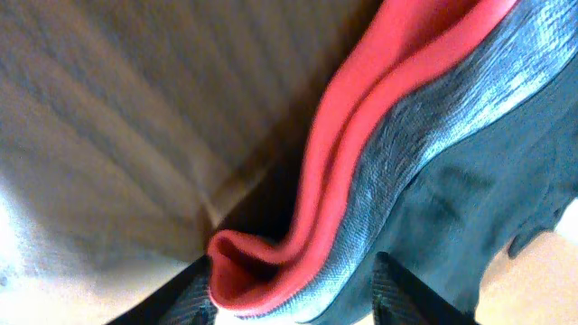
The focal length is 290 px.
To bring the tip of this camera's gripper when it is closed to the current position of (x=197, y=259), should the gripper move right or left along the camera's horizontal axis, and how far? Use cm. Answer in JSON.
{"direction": "left", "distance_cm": 2.7}

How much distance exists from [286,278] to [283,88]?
5.6 cm

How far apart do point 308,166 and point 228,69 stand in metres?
0.034

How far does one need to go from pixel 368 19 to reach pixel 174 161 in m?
0.057

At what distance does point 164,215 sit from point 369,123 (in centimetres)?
5.8

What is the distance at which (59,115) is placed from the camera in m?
0.050

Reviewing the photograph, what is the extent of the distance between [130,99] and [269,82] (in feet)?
0.095

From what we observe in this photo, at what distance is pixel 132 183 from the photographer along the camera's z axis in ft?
0.214

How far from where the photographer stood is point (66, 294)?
7.5 cm

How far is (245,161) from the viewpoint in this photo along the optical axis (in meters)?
0.079

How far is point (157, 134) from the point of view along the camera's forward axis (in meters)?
0.061

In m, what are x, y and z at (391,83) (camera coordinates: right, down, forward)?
(0.026, -0.020, 0.075)

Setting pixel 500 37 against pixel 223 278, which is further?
pixel 223 278

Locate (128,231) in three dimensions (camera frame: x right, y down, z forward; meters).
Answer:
(-0.040, 0.017, 0.073)

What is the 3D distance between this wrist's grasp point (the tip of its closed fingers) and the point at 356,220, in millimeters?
28

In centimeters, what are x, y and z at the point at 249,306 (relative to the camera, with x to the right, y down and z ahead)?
(-1.3, 4.3, 8.8)

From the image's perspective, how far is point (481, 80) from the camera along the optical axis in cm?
7.2

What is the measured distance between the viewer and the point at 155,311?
0.062 metres

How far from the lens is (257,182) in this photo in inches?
3.39

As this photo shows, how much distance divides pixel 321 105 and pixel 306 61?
1.3 cm

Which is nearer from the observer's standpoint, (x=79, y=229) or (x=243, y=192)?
(x=79, y=229)

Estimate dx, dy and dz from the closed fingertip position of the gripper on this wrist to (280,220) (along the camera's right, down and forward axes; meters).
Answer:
(-0.003, -0.013, 0.008)

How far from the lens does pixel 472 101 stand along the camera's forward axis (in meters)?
0.074
